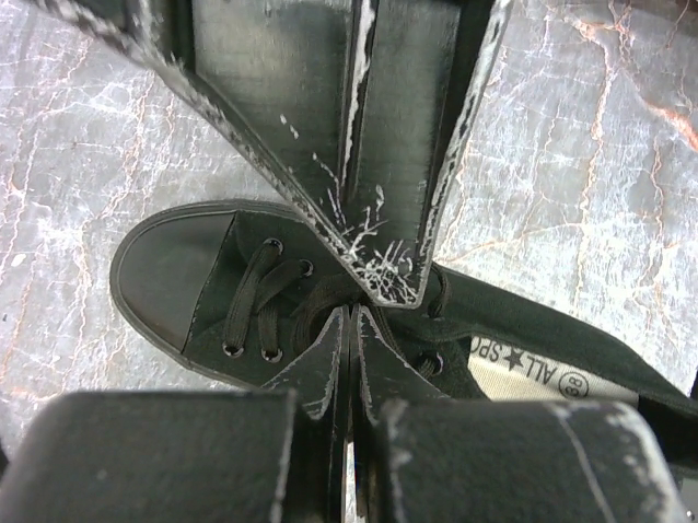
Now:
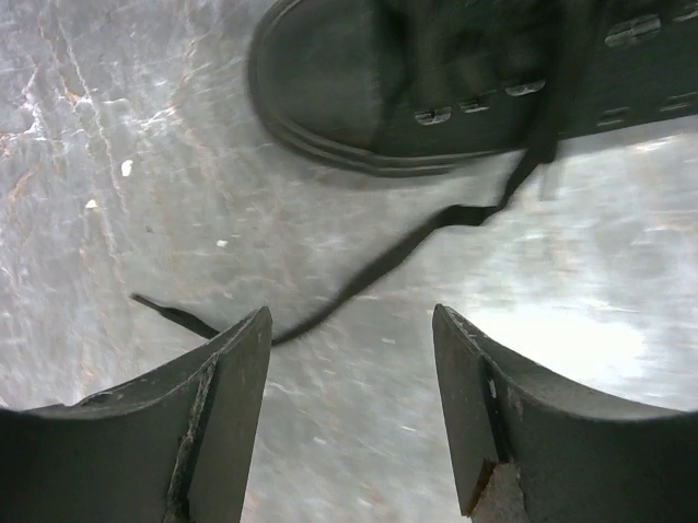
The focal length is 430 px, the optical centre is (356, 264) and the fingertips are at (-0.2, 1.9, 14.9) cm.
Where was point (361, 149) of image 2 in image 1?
[174, 347]
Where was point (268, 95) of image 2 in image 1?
[120, 274]
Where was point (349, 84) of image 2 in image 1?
[178, 298]
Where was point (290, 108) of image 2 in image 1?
[127, 294]
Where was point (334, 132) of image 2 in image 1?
[155, 326]
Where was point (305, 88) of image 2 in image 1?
[146, 284]
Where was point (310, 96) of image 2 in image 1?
[145, 292]
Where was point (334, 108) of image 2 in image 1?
[159, 310]
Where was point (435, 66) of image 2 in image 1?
[246, 315]
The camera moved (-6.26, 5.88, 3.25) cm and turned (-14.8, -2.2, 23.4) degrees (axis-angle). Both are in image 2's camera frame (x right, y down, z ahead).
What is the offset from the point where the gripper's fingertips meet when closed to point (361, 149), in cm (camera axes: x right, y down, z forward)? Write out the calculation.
In image 1: (174, 347)
Lens distortion: small
Without the rotation = (174, 347) rotated by (14.8, 2.2, -23.4) degrees = (222, 296)
Disparity in y = 296 - 149 = 147 px
Pixels from centre = 296 - 264 = 32 px
Depth = (focal length · move down - pixels from centre · move ahead) / disparity = (430 · 5.88 - 32 · 3.25) / 147 = (2528.4 - 104) / 147 = 2424.4 / 147 = 16.5 cm
Right of the camera = (x - centre x) · depth / focal length = (361 - 356) · 16.5 / 430 = 0.2 cm
Down from the camera = (y - centre y) · depth / focal length = (149 - 264) · 16.5 / 430 = -4.4 cm
Offset = (right, down, depth) - fingertips = (0.2, -4.4, 16.5) - (-0.2, 1.9, 14.9) = (0.4, -6.3, 1.6) cm
Would the fingertips close on that exact spot? no
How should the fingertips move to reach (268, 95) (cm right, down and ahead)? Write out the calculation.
In image 1: (120, 274)
Lens distortion: small
Without the rotation = (120, 274) rotated by (14.8, 2.2, -23.4) degrees = (142, 254)
Disparity in y = 254 - 95 = 159 px
Pixels from centre = 254 - 264 = -10 px
Depth = (focal length · move down - pixels from centre · move ahead) / disparity = (430 · 5.88 - (-10) · 3.25) / 159 = (2528.4 - (-32.5)) / 159 = 2560.9 / 159 = 16.1 cm
Right of the camera = (x - centre x) · depth / focal length = (268 - 356) · 16.1 / 430 = -3.3 cm
Down from the camera = (y - centre y) · depth / focal length = (95 - 264) · 16.1 / 430 = -6.3 cm
Offset = (right, down, depth) - fingertips = (-3.3, -6.3, 16.1) - (-0.2, 1.9, 14.9) = (-3.1, -8.2, 1.2) cm
Would the fingertips close on that exact spot? no
